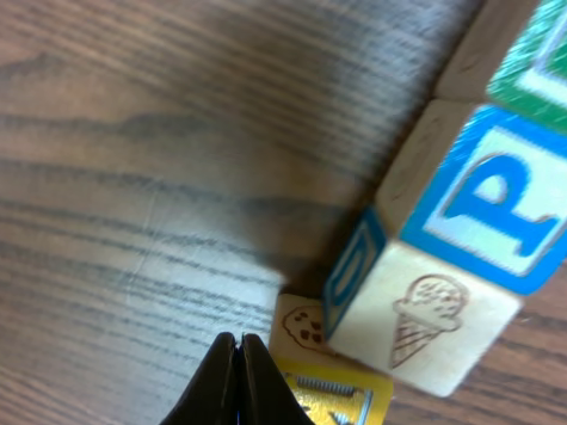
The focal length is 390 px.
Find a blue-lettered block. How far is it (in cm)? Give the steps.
Location: (495, 191)
Edge pixels: (463, 269), (530, 122)
Apparent span = sqrt((530 - 463)**2 + (269 - 122)**2) = 162 px
True span ~ 3.0 cm
Distance from the camera = focal length * true span / apparent span = 390 * 3.0 / 162 = 7.2 cm
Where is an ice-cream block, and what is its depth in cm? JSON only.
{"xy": [419, 315], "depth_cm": 8.4}
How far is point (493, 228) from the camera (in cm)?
7.5
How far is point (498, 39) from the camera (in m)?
0.071
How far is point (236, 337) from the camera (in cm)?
12.8
